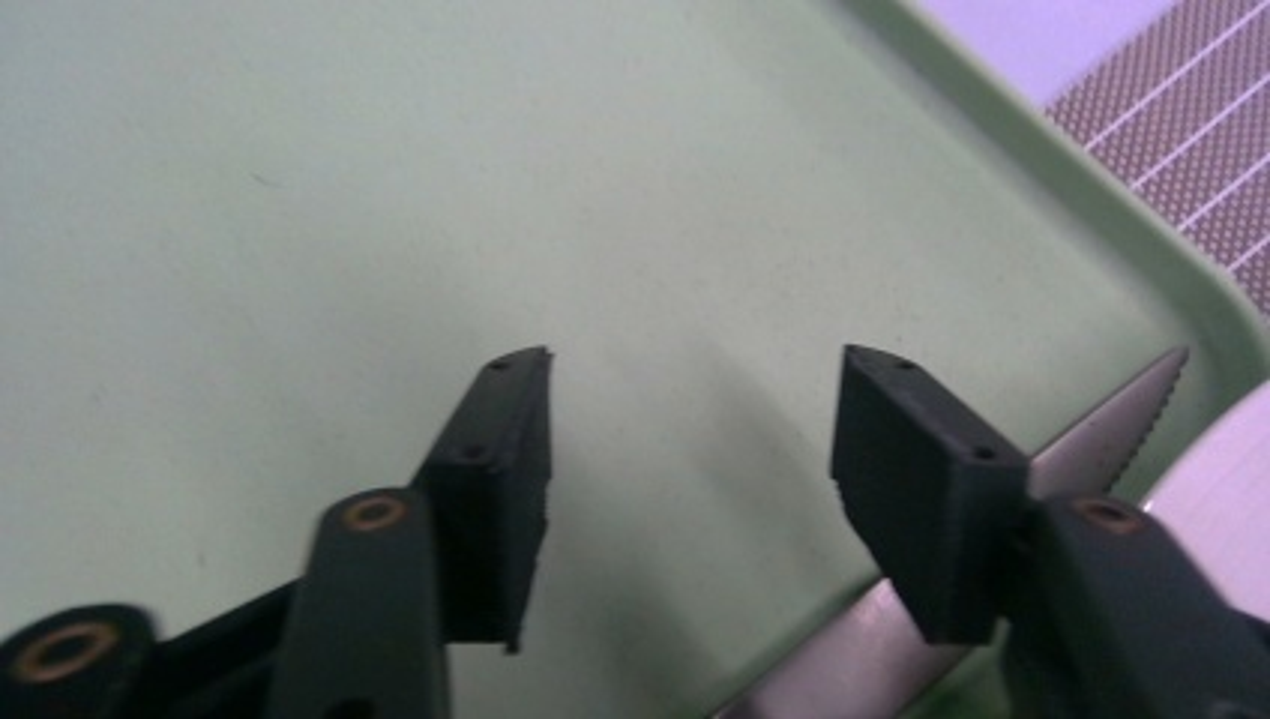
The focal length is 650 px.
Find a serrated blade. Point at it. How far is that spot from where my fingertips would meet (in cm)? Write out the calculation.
Where the fingertips would meet: at (685, 396), depth ≈ 11.2 cm
Serrated blade: at (1112, 414), depth ≈ 13.1 cm
Forward = object depth − fingertip depth = 13.1 − 11.2 = 1.9 cm
Right of the fingertips ≈ 8.8 cm
Down from the fingertips ≈ 0.5 cm
Straight-line distance = √(forward² + right² + down²) = √(1.9² + 8.8² + 0.5²) = 9.0 cm
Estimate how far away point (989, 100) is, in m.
0.140
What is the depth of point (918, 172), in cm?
14.6
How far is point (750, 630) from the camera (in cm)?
13.4
